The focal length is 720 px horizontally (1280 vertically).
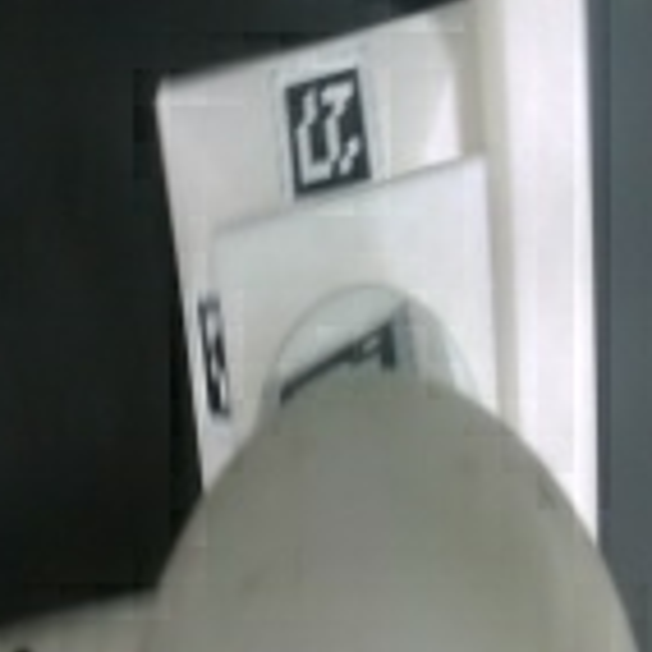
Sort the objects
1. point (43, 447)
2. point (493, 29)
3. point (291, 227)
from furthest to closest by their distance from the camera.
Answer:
point (43, 447), point (493, 29), point (291, 227)

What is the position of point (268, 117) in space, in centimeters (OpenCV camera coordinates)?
(-1.5, -3.1, 19.3)

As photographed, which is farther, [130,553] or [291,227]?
[130,553]

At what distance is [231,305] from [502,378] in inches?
3.32

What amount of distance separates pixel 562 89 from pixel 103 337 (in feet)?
0.42

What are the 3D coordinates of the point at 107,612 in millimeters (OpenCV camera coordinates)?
(-64, 47, 211)

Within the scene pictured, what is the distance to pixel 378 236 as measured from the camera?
149 mm

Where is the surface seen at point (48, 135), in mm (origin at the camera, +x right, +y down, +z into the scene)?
(-76, -29, 199)

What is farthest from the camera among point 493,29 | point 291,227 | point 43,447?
point 43,447

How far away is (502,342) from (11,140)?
0.14 m

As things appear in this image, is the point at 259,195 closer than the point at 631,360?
Yes

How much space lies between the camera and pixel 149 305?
206 mm

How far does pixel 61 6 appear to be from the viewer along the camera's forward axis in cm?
19.5

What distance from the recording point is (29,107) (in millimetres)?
197

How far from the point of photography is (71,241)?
7.95 inches

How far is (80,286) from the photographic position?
8.02 inches

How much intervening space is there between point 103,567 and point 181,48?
88 millimetres

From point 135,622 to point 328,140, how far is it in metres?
0.09

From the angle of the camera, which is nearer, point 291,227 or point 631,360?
point 291,227

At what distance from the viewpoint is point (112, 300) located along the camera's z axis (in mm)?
205

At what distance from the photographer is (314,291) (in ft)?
0.49

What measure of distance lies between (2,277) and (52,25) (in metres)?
0.04

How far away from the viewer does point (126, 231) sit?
0.20 meters
